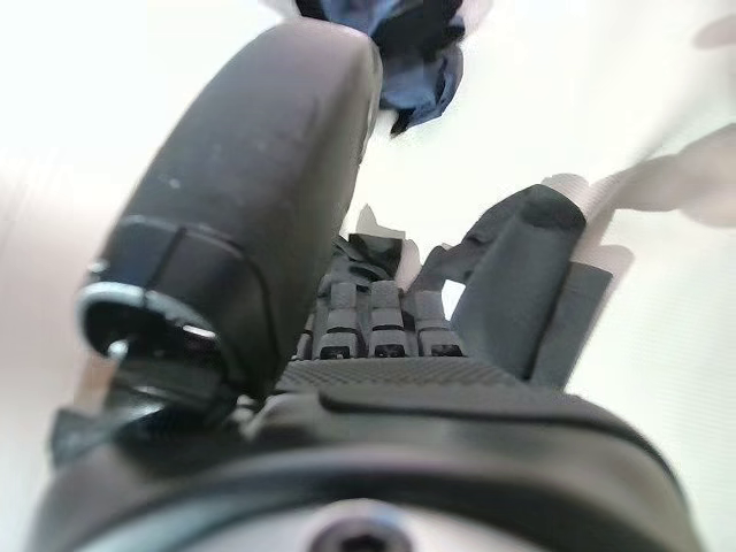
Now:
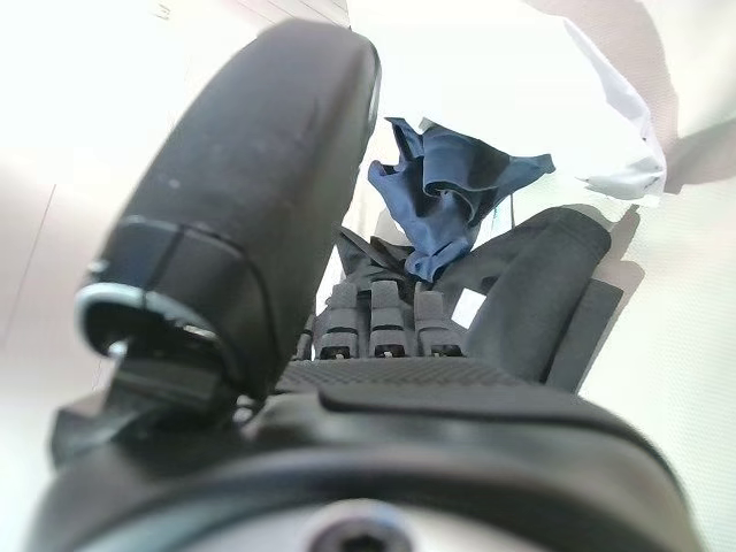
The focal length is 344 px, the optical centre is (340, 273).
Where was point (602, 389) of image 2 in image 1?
[593, 380]
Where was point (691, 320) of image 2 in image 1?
[684, 303]
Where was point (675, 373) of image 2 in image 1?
[670, 360]
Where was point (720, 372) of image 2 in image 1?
[718, 356]
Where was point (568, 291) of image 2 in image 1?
[553, 276]
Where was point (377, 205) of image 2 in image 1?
[357, 204]
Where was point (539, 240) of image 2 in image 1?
[521, 224]
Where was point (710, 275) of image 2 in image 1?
[700, 255]
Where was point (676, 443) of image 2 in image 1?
[676, 436]
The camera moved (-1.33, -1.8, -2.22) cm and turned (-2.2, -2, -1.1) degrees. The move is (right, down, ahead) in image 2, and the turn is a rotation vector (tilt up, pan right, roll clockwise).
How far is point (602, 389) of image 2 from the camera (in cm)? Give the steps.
Match in image 1: (593, 380)
Lens distortion: small
Without the rotation = (593, 380) rotated by (2.2, 2, 1.1) degrees = (607, 373)
Disparity in y = 373 - 389 = -16 px
Pixels from centre = 373 - 273 = 100 px
Depth = (focal length * move down - pixels from centre * move ahead) / disparity = (344 * (-1.8) - 100 * (-2.22)) / (-16) = (-619.2 - (-222)) / (-16) = -397.2 / (-16) = 24.8 cm
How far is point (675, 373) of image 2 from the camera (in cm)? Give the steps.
Match in image 1: (670, 360)
Lens distortion: small
Without the rotation = (670, 360) rotated by (2.2, 2, 1.1) degrees = (689, 355)
Disparity in y = 355 - 373 = -18 px
Pixels from centre = 355 - 273 = 82 px
Depth = (focal length * move down - pixels from centre * move ahead) / disparity = (344 * (-1.8) - 82 * (-2.22)) / (-18) = (-619.2 - (-182.04)) / (-18) = -437.16 / (-18) = 24.3 cm
